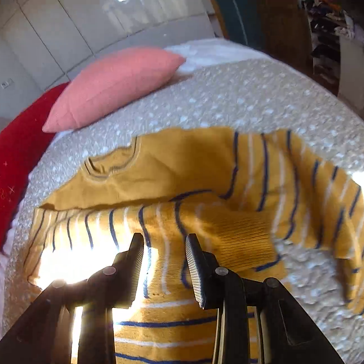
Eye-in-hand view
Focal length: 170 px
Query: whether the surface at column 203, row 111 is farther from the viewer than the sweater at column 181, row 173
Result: yes
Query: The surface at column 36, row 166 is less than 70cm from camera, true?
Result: yes
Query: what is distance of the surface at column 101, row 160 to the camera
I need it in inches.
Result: approx. 11.5in
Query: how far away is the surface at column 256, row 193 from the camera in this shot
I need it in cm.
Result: approx. 16.9cm
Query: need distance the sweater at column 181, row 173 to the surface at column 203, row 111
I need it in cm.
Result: approx. 14.9cm
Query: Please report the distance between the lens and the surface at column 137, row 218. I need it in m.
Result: approx. 0.166m
